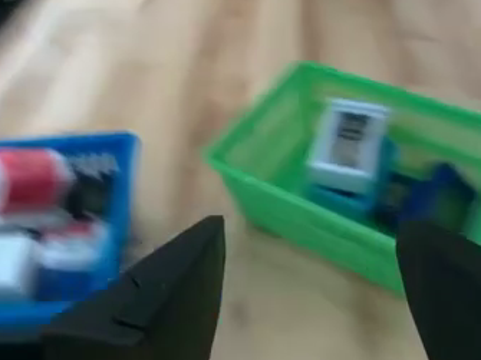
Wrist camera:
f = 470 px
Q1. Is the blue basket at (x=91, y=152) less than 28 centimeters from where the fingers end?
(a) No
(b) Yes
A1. b

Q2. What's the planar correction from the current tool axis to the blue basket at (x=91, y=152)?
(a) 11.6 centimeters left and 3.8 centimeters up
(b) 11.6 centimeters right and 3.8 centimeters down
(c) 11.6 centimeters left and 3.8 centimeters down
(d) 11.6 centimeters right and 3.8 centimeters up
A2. c

